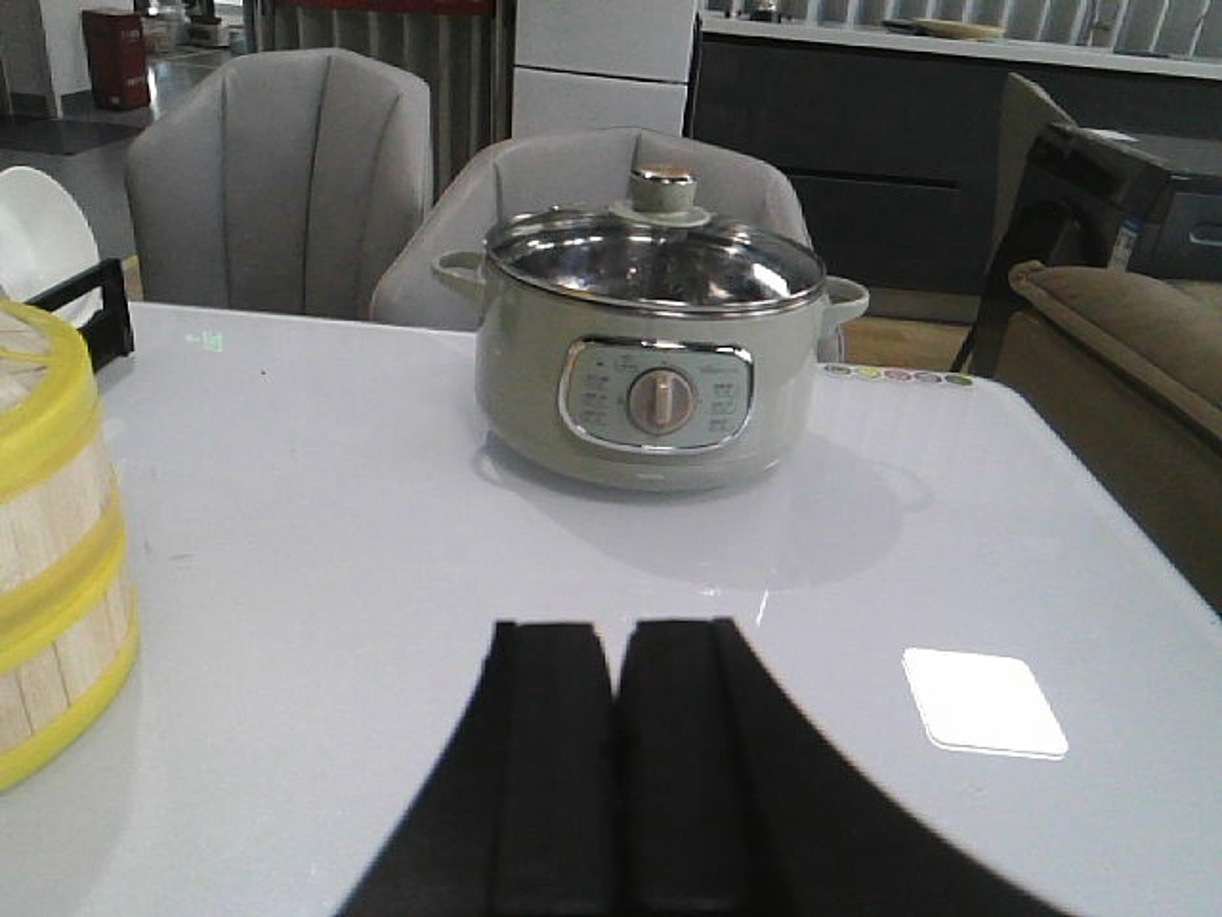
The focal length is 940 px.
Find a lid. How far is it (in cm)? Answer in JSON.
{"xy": [715, 268], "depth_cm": 60.9}
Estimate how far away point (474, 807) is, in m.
0.08
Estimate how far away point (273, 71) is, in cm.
148.9
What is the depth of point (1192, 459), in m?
1.19
